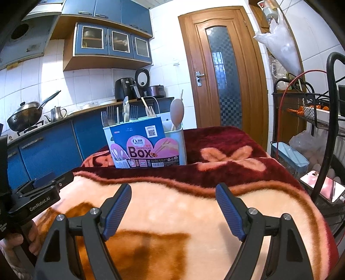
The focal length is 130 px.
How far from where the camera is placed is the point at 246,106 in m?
1.213

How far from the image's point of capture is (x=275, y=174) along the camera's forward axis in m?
0.180

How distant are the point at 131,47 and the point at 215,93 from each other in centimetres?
110.6

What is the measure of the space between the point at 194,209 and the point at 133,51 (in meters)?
1.637

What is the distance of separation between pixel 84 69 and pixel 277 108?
5.308 ft

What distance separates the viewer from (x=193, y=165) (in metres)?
0.273

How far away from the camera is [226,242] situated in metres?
0.102

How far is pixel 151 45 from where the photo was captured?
138.2 centimetres

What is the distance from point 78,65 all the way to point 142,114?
0.848 m

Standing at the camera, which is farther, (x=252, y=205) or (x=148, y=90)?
(x=148, y=90)

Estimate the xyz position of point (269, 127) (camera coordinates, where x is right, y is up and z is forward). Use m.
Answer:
(1.058, 0.243, 1.154)

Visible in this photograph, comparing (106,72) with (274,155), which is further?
(106,72)

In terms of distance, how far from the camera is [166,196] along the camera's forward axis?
0.634 ft

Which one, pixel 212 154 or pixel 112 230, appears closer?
pixel 112 230

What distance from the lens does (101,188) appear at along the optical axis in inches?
9.16

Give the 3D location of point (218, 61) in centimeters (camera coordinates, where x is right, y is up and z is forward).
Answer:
(50.0, 96.3, 114.3)

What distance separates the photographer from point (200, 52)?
1.178 metres
